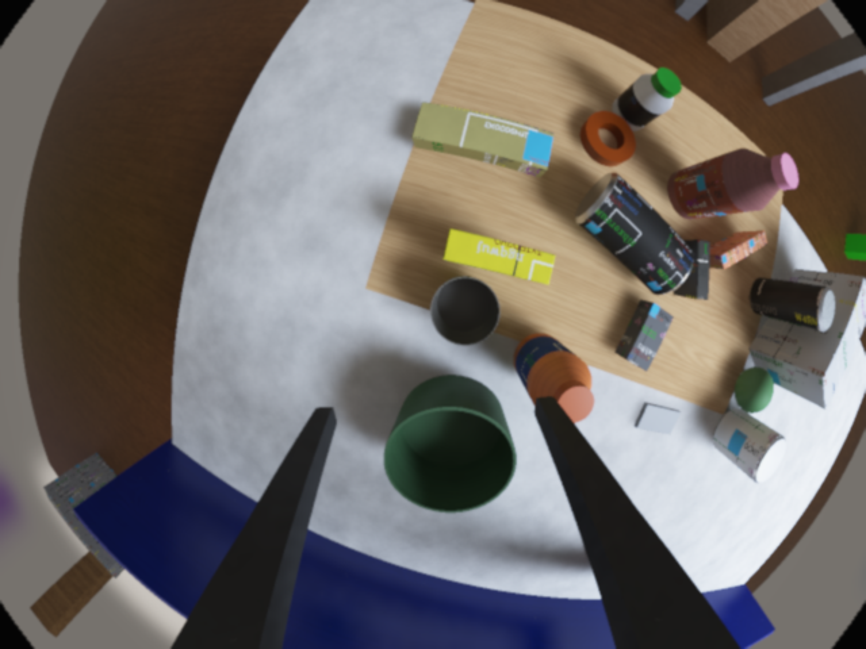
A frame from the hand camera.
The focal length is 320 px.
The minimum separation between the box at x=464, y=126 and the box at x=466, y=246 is 87 mm.
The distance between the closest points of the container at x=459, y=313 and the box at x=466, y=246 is 9 mm.
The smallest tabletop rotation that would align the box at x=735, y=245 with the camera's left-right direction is 24 degrees.
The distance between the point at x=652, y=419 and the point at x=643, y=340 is 124 mm.
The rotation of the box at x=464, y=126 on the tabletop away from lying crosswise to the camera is 13 degrees.
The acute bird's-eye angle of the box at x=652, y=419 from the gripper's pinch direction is 18 degrees.
